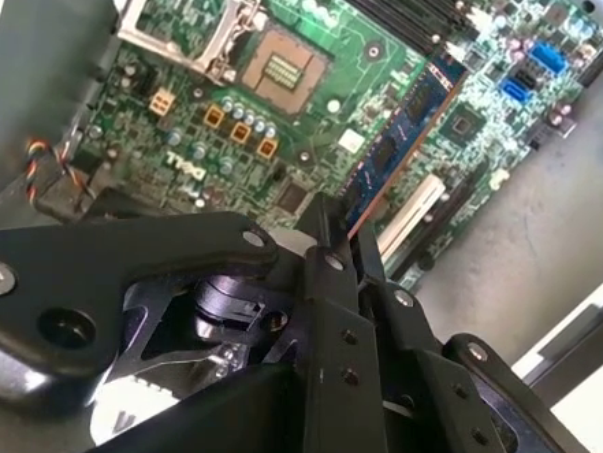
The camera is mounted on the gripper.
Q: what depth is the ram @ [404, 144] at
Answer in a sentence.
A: From where the picture was taken, the ram @ [404, 144] is about 14.0 centimeters away.
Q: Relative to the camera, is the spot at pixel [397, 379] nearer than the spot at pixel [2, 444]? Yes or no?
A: No
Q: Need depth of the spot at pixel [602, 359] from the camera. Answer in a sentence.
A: Looking through the camera, the spot at pixel [602, 359] is about 22.0 centimeters away.
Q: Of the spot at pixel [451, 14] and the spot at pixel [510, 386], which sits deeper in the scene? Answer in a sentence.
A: Given the spot at pixel [451, 14] and the spot at pixel [510, 386], the farther one from the lens is the spot at pixel [451, 14].
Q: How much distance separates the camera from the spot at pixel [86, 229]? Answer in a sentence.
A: Measured from the camera, the spot at pixel [86, 229] is 8.9 centimeters away.
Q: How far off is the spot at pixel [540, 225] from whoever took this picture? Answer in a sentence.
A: The depth of the spot at pixel [540, 225] is 30.5 centimeters.
